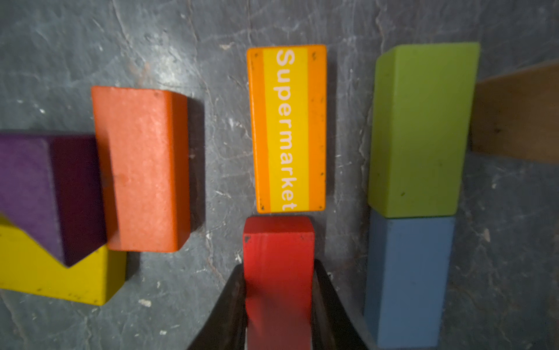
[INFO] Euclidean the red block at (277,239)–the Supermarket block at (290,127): 0.042 m
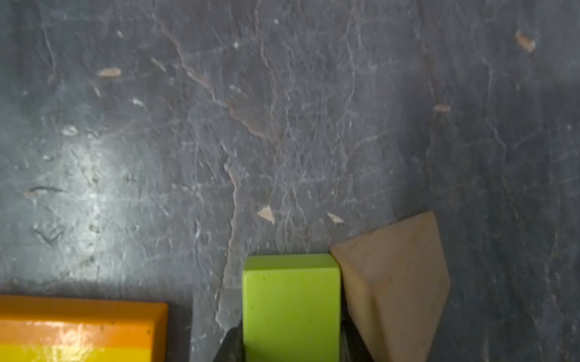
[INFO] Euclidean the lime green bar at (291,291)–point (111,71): 0.085 m
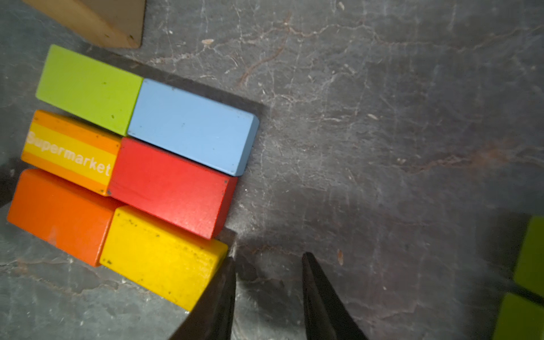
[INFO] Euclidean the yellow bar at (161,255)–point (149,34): 0.116 m
